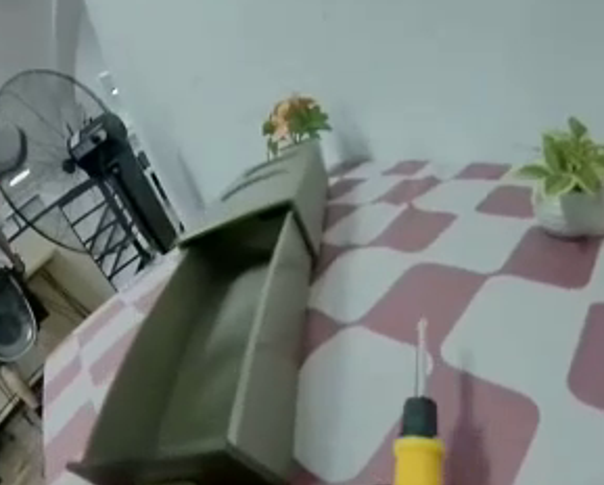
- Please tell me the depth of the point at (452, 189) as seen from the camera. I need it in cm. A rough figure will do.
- The camera is 35 cm from the point at (452, 189).
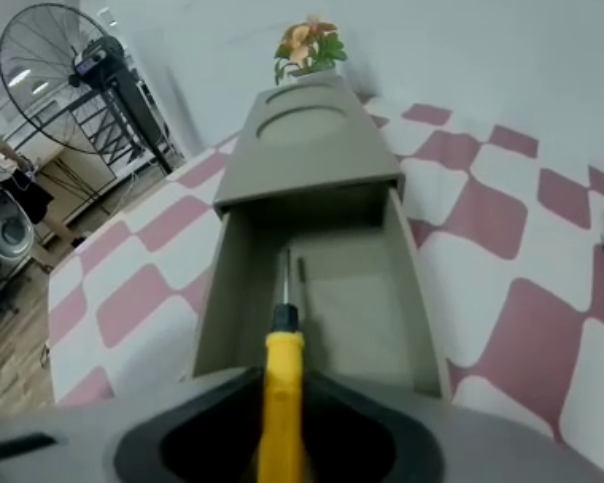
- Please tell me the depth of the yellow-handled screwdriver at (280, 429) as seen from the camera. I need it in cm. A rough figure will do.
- The camera is 8 cm from the yellow-handled screwdriver at (280, 429).
